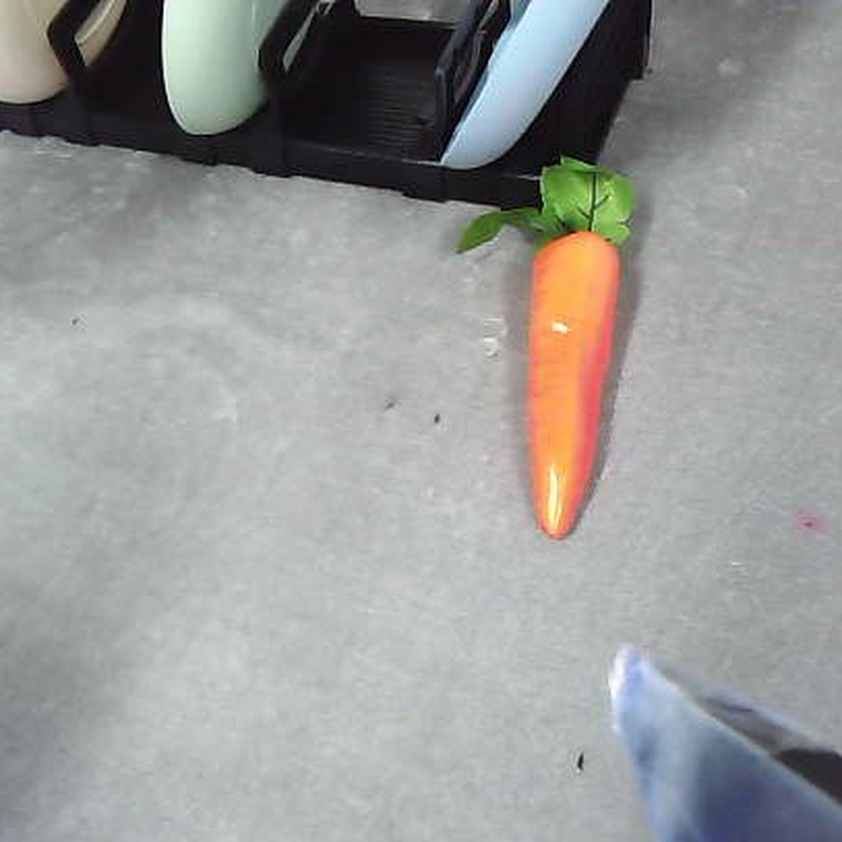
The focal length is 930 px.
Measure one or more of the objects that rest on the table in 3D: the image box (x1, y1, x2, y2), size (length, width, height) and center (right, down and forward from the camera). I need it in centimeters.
orange carrot: [459, 159, 635, 538], [17.3, 7.0, 4.0], [4.8, -3.5, 43.0] cm

